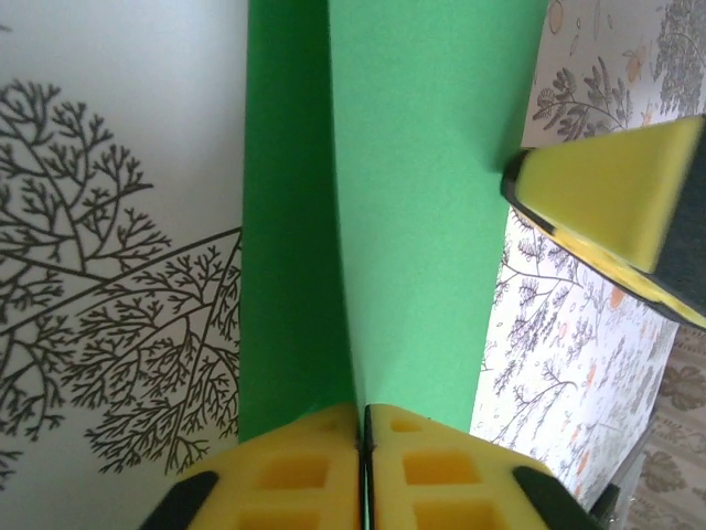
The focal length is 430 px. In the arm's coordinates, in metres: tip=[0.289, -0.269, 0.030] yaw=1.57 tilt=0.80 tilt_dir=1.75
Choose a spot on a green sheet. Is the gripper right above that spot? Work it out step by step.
Green sheet: pixel (430, 77)
Going straight down, the gripper lands at: (323, 396)
Gap right in the image: about 0.038 m
Gap up in the image: about 0.072 m
Image right, in the arm's axes = (cos(yaw), sin(yaw)) = (cos(1.57), sin(1.57)) = (0.001, 1.000)
Image up, in the arm's axes = (-sin(yaw), cos(yaw)) = (-1.000, 0.001)
Move = gap right * image right + gap up * image up = 0.038 * (0.001, 1.000) + 0.072 * (-1.000, 0.001) = (-0.072, 0.038) m
New position = tip + move = (0.289, -0.269) + (-0.072, 0.038) = (0.217, -0.231) m
Distance to move = sqrt((-0.072)^2 + 0.038^2) = 0.081 m
Lined up (within 0.02 m)? 0.081 >= 0.02, so no
